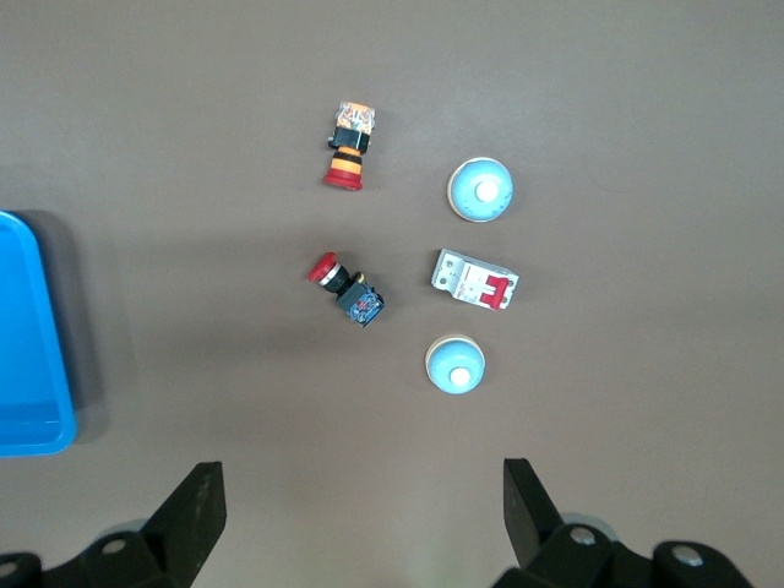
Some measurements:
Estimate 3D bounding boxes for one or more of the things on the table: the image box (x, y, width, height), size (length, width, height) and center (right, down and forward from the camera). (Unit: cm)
1. small toy figure: [431, 249, 88, 61], [7.0, 4.0, 7.1], [7.6, -1.8, 46.9] cm
2. blue round toy: [447, 157, 66, 66], [5.9, 5.7, 4.0], [8.5, -10.2, 46.5] cm
3. small toy figure: [309, 252, 76, 75], [7.7, 3.7, 3.2], [-4.5, -0.8, 48.9] cm
4. blue round toy: [425, 334, 60, 60], [5.7, 5.4, 4.2], [6.6, 7.6, 50.8] cm

